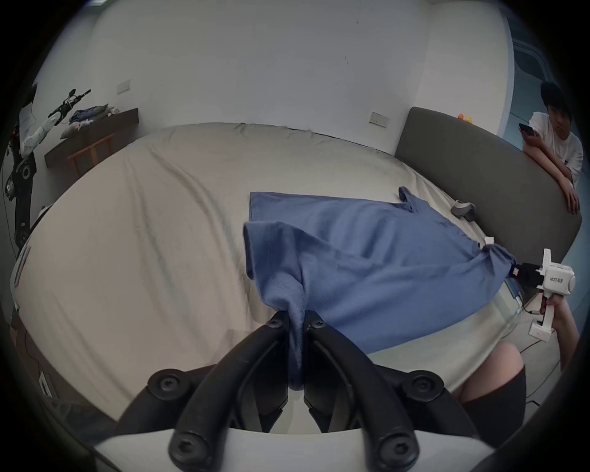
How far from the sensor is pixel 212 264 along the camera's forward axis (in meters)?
0.240

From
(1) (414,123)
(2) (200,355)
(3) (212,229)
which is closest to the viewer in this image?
(2) (200,355)

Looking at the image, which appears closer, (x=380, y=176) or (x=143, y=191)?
(x=143, y=191)

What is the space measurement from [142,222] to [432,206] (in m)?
0.950

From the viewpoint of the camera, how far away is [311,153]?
72.2 centimetres

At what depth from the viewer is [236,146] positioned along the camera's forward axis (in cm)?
65.3

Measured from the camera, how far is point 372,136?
3.946 feet

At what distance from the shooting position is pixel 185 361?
13.8cm

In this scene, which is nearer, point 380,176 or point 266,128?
point 380,176

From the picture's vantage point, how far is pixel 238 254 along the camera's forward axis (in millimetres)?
262

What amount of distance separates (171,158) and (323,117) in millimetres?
1084

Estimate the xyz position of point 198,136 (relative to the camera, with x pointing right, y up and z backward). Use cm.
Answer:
(-51.9, 54.1, -75.0)

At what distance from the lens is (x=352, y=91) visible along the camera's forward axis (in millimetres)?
956

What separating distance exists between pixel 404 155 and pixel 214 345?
1590 millimetres

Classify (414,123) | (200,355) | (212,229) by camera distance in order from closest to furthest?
(200,355) < (212,229) < (414,123)

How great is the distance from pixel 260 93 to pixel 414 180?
114.9 cm

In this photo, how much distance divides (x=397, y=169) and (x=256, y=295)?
3.424ft

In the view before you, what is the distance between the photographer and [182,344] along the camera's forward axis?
0.493 feet

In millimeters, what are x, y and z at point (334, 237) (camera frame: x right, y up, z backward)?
(60, -1, -263)

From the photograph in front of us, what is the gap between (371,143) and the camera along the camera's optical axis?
1.245 metres

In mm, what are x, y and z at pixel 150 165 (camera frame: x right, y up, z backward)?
(-525, 260, -458)

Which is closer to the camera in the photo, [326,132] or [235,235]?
[235,235]

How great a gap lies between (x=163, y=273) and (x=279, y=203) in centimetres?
25.2
